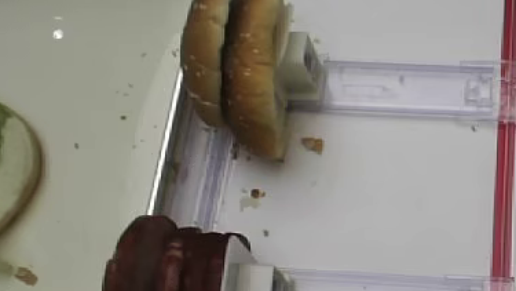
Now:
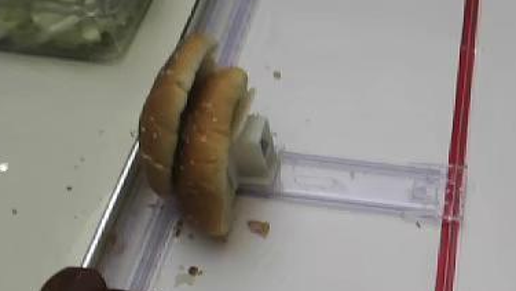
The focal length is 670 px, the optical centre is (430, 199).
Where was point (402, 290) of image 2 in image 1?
[461, 199]
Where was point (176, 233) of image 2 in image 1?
[234, 156]
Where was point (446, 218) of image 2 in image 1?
[502, 120]
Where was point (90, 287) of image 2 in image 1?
[161, 233]
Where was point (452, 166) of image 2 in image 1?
[505, 61]
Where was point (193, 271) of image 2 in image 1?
[255, 193]
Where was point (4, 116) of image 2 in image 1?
[48, 46]
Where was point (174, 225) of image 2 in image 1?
[230, 148]
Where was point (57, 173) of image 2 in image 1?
[109, 103]
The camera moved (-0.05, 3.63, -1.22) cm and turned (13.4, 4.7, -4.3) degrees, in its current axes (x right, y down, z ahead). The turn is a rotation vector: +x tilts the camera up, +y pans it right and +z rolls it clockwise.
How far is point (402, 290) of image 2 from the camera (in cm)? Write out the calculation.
Same point in image 1: (461, 199)
Lens distortion: small
Corrected for the turn = (461, 199) rotated by (-13.4, -4.7, 4.3) degrees = (400, 359)
Parallax in y = 359 - 290 = 69 px
Pixels from centre = 359 - 199 = 160 px
Depth = (focal length * move down - pixels from centre * move ahead) / parallax = (670 * 3.63 - 160 * (-1.22)) / 69 = (2432.1 - (-195.2)) / 69 = 2627.3 / 69 = 38.1 cm
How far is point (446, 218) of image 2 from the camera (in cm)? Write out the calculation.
Same point in image 1: (502, 120)
Lens distortion: small
Corrected for the turn = (502, 120) rotated by (-13.4, -4.7, 4.3) degrees = (446, 281)
Parallax in y = 281 - 218 = 63 px
Pixels from centre = 281 - 199 = 82 px
Depth = (focal length * move down - pixels from centre * move ahead) / parallax = (670 * 3.63 - 82 * (-1.22)) / 63 = (2432.1 - (-100.04)) / 63 = 2532.14 / 63 = 40.2 cm
